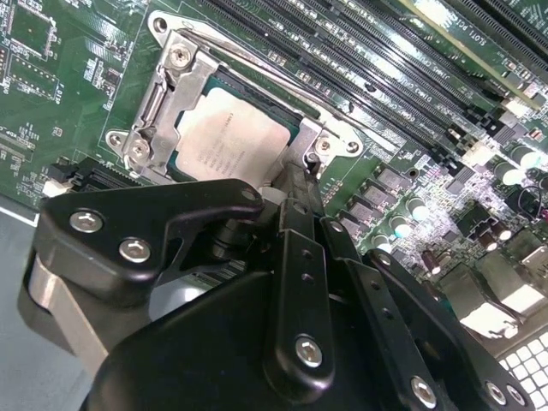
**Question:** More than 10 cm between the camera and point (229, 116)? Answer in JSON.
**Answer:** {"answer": true}

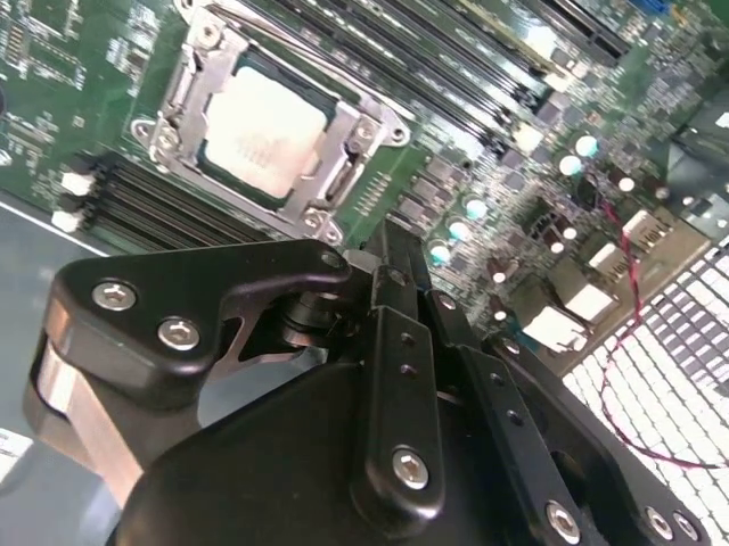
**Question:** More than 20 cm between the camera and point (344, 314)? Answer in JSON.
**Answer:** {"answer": false}

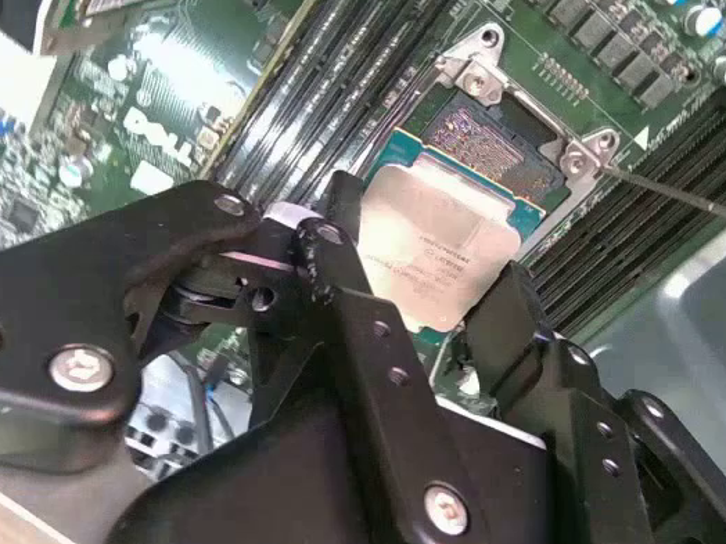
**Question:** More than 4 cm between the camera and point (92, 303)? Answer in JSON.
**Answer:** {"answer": true}

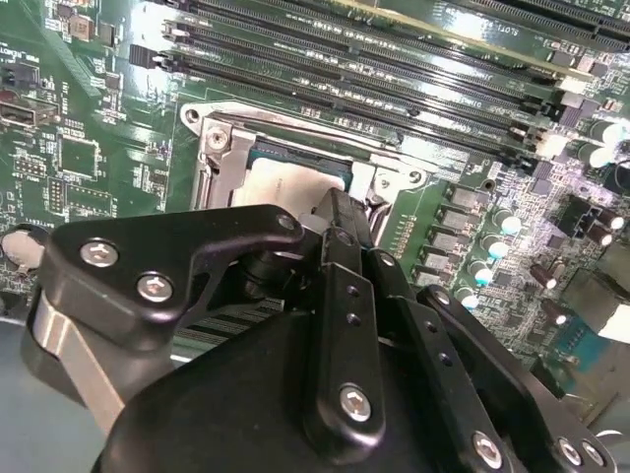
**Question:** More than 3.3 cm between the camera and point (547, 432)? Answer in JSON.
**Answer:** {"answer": true}

